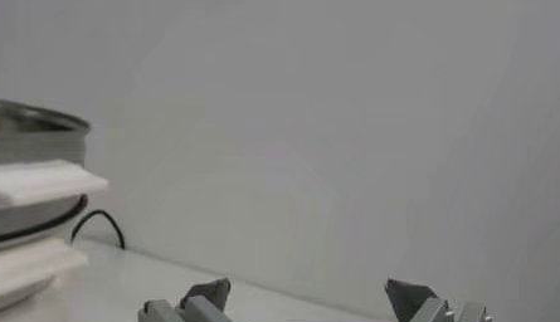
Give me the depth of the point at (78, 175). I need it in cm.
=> 30.2 cm.
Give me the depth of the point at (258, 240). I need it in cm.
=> 61.3 cm.
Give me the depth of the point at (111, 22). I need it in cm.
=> 64.7 cm.
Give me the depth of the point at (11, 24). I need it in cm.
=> 69.4 cm.
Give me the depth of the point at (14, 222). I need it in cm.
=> 28.4 cm.
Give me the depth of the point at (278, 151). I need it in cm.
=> 59.3 cm.
